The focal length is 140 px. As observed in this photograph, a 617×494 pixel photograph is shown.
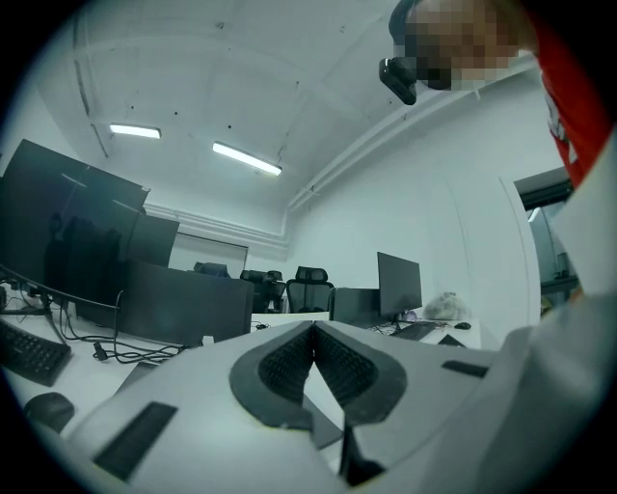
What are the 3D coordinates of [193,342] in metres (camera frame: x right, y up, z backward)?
(-0.365, -0.304, -0.338)

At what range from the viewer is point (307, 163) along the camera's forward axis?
267.4cm

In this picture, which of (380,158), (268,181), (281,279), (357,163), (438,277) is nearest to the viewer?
(438,277)

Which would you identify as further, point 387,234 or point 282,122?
point 282,122

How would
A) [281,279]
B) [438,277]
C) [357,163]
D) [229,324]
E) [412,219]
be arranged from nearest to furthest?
[229,324] → [438,277] → [412,219] → [357,163] → [281,279]

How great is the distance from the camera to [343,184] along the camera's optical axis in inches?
95.83

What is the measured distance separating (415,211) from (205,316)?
1.86 m

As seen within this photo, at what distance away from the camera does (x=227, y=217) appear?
2962mm

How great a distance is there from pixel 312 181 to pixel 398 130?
1.55 m

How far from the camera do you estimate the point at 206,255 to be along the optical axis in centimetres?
296.4

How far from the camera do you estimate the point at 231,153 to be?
1899 mm

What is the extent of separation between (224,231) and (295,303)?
2618 millimetres

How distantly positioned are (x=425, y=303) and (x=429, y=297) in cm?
6.5

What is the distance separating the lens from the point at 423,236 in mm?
1236

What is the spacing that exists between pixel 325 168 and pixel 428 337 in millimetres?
2363

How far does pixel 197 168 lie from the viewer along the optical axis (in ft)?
8.67

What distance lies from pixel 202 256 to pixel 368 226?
344.0 cm

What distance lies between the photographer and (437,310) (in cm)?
85.6

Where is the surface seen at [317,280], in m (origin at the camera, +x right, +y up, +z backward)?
(0.096, -0.362, -1.514)

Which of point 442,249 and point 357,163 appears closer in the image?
point 442,249

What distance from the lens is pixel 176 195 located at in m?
2.43

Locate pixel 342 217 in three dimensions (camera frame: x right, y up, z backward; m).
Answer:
(0.552, 0.464, -2.295)
